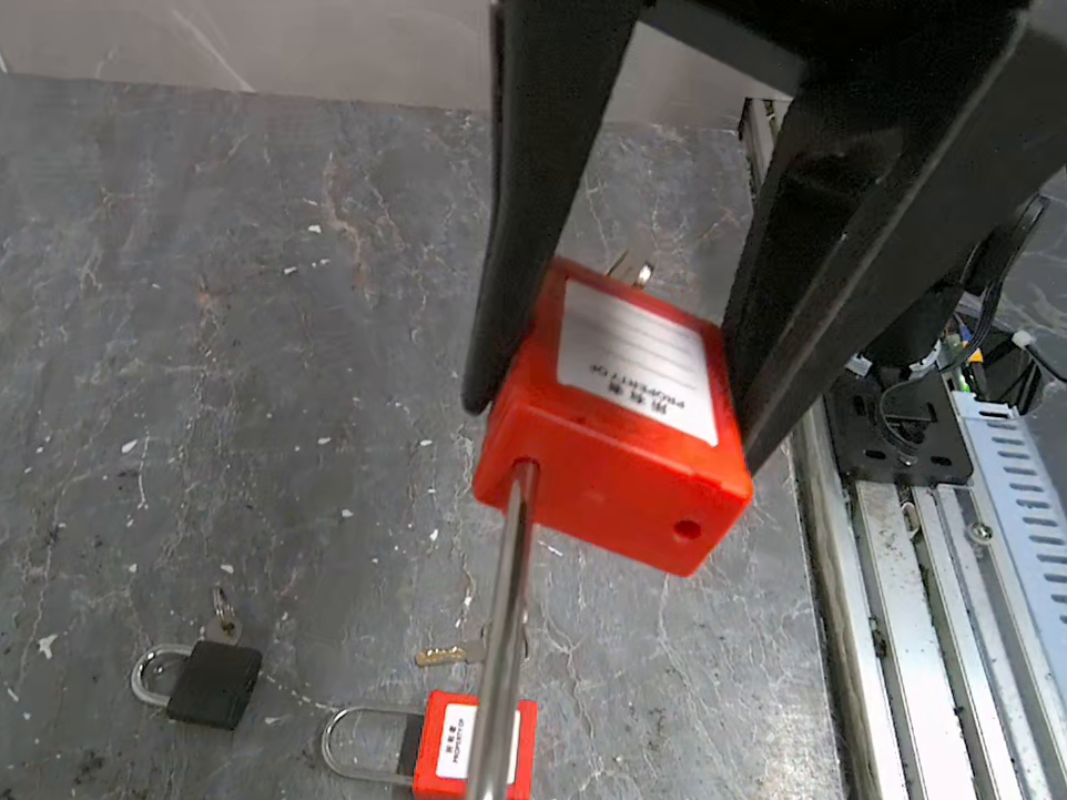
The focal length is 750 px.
Operator: Which side of the frame, left or right, would you cut away to lose the red padlock located at (613, 403) while keeping the small black padlock located at (222, 667)?
Robot: right
Operator: If the image were wrongly displayed as its mirror image, which way would one look from the red padlock located at (613, 403) to find the small black padlock located at (222, 667), right or left?
Robot: right
Operator: If the picture were flipped upside down, would the red padlock located at (613, 403) be above the small black padlock located at (222, 667)?
Robot: no
Operator: If the picture loses rows of pixels from its bottom, does the red padlock located at (613, 403) outlast the small black padlock located at (222, 667)?
Robot: yes
